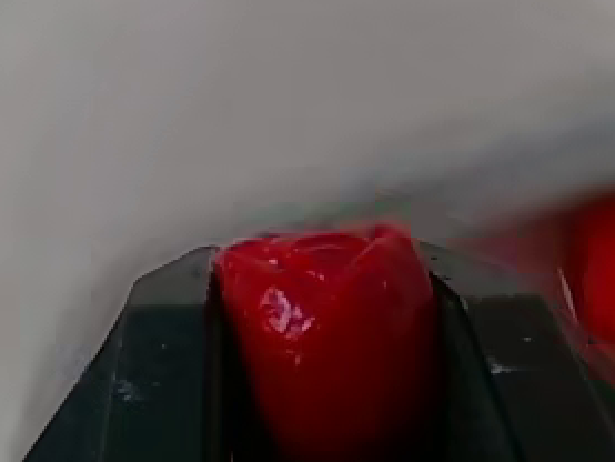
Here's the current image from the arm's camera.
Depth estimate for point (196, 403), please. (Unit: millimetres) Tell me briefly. Estimated at 65 mm.
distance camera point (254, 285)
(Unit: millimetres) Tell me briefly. Approximately 74 mm.
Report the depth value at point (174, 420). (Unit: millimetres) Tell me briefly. Somewhere near 63 mm.
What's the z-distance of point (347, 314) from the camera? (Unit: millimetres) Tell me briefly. 72 mm.
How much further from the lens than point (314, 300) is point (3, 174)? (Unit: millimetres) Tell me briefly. 120 mm behind.
